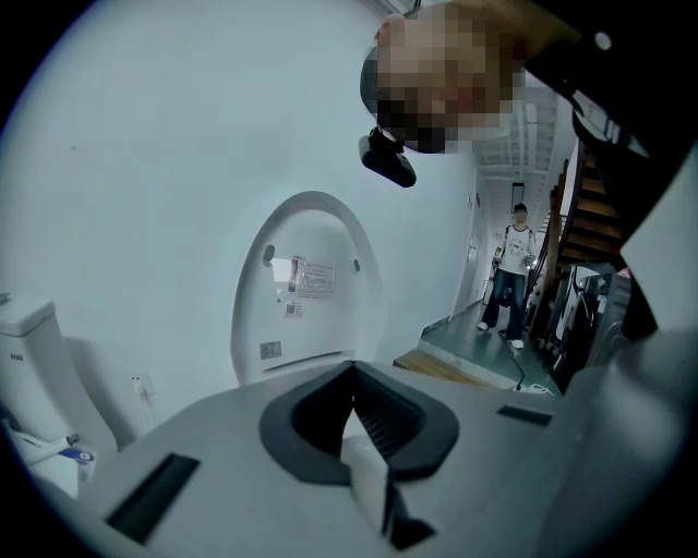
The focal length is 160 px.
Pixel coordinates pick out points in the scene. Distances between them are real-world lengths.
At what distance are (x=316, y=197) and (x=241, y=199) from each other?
18.4 cm

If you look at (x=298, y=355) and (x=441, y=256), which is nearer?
(x=298, y=355)

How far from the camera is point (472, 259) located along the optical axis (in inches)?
78.55

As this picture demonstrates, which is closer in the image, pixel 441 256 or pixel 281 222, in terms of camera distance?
pixel 281 222

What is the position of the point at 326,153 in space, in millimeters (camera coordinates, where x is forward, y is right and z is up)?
(424, -62, 383)

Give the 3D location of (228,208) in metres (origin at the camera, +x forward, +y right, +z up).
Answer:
(0.304, -0.265, 0.158)

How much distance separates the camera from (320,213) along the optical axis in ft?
1.373

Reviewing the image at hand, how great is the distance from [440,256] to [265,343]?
126.6 cm

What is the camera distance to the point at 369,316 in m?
0.518

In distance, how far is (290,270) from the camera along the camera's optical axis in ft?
1.238

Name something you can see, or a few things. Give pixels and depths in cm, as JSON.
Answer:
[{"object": "raised lid", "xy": [312, 288], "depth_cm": 42.0}]

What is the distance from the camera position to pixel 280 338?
37.3 centimetres

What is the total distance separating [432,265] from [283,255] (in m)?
1.054

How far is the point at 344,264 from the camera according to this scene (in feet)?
1.567

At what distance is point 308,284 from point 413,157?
2.814ft

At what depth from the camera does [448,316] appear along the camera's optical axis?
1.769m

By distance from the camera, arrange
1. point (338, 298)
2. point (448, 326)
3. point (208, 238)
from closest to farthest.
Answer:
point (208, 238) < point (338, 298) < point (448, 326)

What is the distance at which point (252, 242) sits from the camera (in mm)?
283
